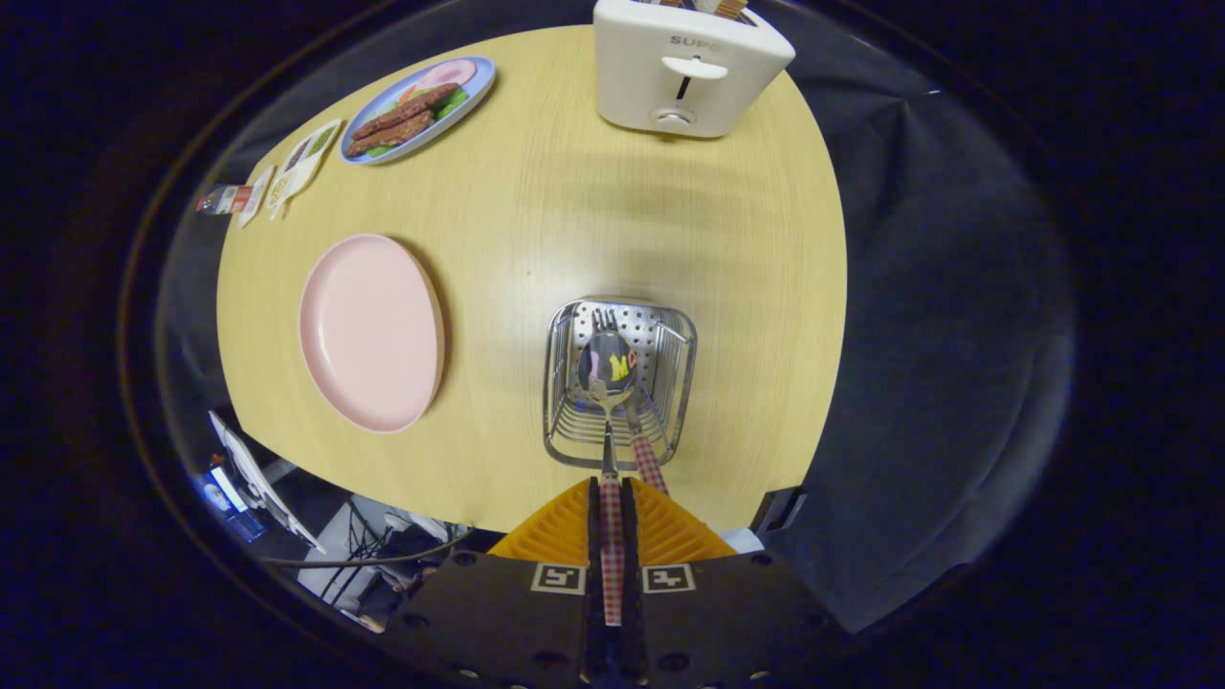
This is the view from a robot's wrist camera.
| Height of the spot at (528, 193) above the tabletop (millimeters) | 0 |
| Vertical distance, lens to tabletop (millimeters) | 254 |
